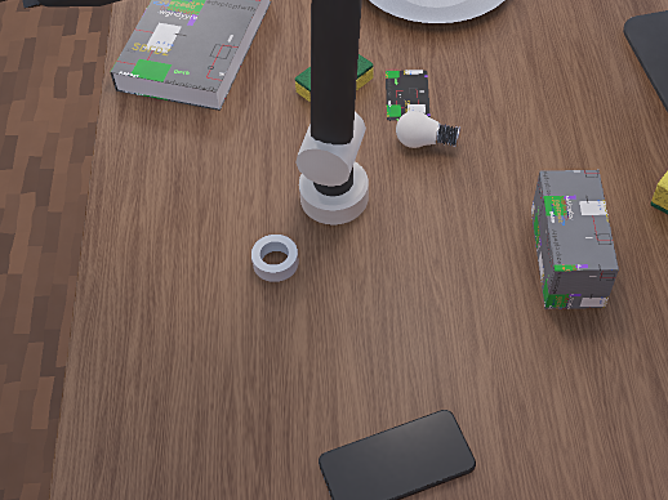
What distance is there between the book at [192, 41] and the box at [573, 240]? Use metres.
0.56 m
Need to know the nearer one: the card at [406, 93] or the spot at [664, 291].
The spot at [664, 291]
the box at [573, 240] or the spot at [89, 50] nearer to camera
The box at [573, 240]
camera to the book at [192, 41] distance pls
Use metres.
1.26 m
